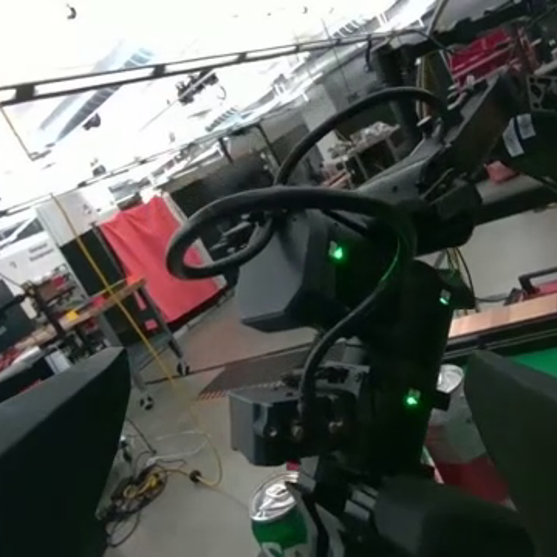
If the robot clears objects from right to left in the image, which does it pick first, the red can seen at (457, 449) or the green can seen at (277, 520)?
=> the red can
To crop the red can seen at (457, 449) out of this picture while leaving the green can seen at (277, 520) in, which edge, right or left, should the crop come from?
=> right
